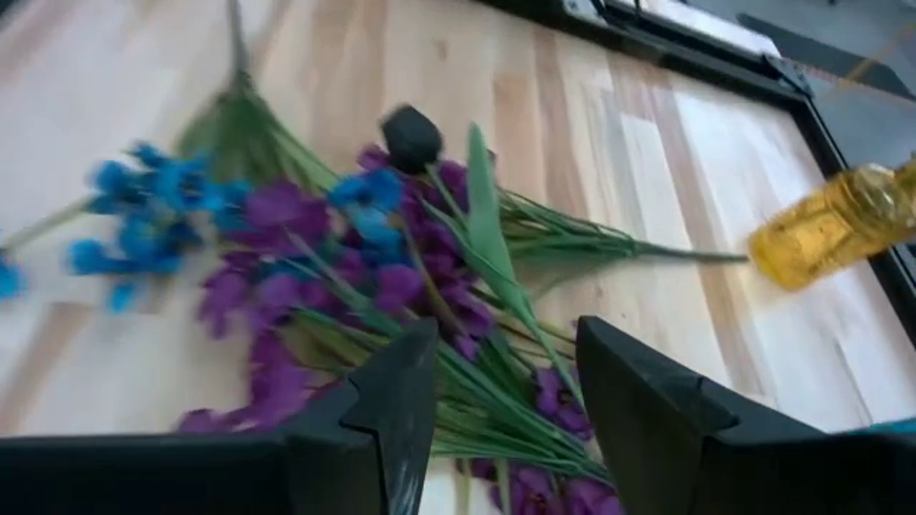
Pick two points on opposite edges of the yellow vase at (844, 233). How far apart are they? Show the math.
Real span: about 6.5 cm
Edge pixels: (823, 185), (857, 260)
Span in the image = sqrt((857 - 823)^2 + (260 - 185)^2) = 82 px
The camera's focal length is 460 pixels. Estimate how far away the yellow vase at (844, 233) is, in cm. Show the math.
Distance = focal length * real span / span in the image = 460 * 6.5 / 82 = 36.5 cm
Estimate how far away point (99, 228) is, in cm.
23.7
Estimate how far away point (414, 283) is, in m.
0.212
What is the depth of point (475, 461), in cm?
23.3
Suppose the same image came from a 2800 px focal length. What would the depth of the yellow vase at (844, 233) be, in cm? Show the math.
Distance = focal length * real span / span in the image = 2800 * 6.5 / 82 = 222.0 cm
